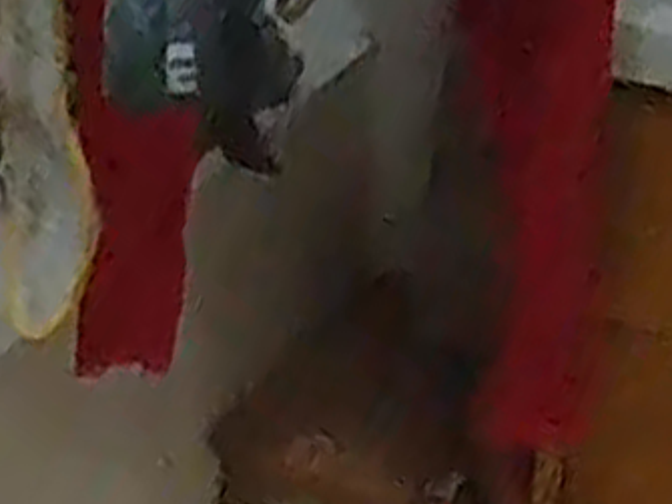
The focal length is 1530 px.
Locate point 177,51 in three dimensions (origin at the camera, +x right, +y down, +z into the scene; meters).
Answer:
(-0.064, -0.081, 0.620)

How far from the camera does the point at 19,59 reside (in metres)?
0.728

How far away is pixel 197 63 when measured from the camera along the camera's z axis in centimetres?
61.8

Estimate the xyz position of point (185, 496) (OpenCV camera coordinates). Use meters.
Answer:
(-0.168, 0.273, 1.702)

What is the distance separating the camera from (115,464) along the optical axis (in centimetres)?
163.0

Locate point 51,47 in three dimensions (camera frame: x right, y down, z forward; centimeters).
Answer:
(-13.1, -9.4, 70.6)

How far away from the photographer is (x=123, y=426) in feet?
5.145

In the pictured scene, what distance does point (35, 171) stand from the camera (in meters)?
0.774

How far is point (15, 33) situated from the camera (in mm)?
719

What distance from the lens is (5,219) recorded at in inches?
32.10

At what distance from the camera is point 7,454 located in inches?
59.83

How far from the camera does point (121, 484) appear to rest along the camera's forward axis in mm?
1674
